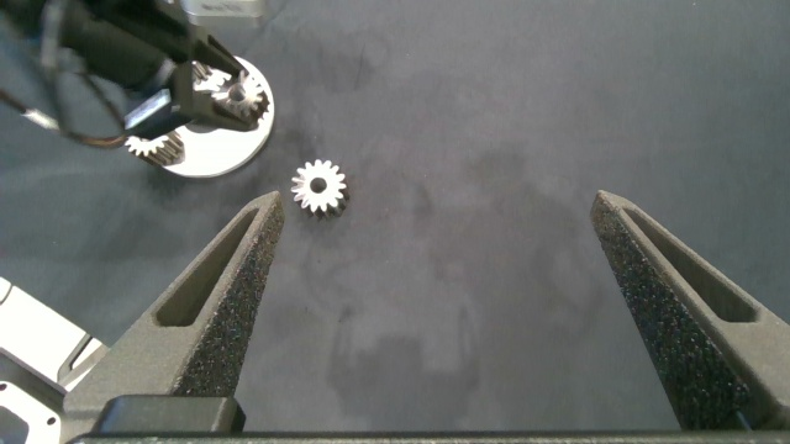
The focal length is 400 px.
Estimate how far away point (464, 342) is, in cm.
36.0
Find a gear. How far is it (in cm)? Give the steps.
Position in the image: (319, 190)
Endpoints: (294, 192), (346, 185)
Size in the image = sqrt((346 - 294)^2 + (192 - 185)^2) = 52 px
Actual size: about 4.8 cm
Depth = focal length * actual size / size in the image = 400 * 4.8 / 52 = 36.9 cm
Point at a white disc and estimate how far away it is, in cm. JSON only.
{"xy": [217, 148], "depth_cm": 39.4}
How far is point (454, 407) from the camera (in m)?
0.346
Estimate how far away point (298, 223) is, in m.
0.385
